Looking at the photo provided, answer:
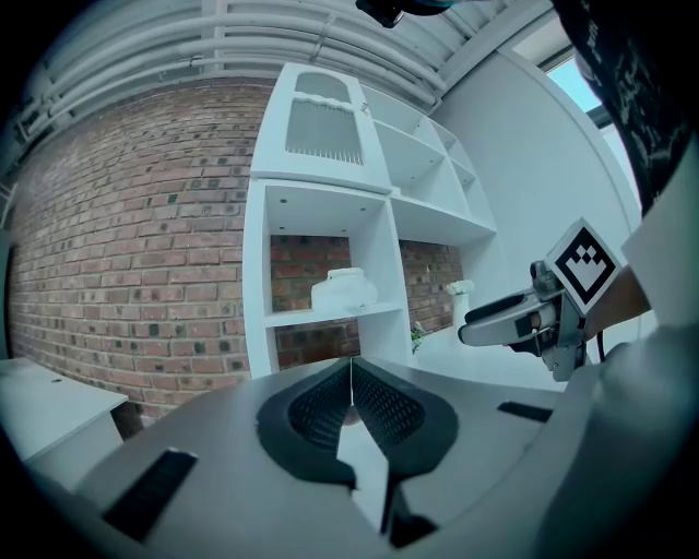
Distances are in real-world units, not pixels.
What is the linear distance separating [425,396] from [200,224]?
706mm

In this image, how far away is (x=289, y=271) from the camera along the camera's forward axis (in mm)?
544

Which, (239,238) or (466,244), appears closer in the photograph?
(239,238)

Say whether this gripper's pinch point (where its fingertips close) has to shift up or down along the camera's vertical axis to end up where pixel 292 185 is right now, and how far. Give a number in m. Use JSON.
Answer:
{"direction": "up", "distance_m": 0.228}

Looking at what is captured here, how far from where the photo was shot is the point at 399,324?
0.333 meters

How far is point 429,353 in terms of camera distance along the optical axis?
0.605m

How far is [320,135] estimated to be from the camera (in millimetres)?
313

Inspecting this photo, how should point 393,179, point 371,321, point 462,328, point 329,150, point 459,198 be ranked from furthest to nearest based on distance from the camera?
point 393,179
point 459,198
point 371,321
point 329,150
point 462,328

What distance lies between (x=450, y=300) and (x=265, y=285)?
3.144 ft

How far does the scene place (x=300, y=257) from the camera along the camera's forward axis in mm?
567

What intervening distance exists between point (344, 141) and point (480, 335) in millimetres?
469

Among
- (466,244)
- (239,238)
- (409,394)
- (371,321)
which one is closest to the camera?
(409,394)

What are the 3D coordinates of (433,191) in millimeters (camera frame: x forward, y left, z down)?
(643, -376, -392)

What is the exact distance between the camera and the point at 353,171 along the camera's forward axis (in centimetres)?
31.6

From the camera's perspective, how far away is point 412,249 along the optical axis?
0.798m

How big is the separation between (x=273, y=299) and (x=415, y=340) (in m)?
0.466

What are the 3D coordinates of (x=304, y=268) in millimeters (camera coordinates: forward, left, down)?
(566, 158, -38)

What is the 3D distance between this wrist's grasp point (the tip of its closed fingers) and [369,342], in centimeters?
37.0

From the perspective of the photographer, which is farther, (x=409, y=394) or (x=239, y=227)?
(x=239, y=227)

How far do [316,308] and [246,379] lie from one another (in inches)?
15.91

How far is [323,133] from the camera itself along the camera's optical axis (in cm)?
31.8

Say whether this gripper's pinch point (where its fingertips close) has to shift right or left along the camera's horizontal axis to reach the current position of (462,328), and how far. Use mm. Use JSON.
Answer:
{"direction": "right", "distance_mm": 123}

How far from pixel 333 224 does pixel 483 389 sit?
0.455 meters

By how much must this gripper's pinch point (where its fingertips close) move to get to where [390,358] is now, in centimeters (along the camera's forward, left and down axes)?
(25.1, -8.9, 13.6)

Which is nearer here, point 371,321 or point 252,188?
point 252,188

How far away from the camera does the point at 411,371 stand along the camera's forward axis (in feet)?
0.279

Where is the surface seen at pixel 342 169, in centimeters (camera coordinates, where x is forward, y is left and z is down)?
(30.7, 1.4, -22.8)
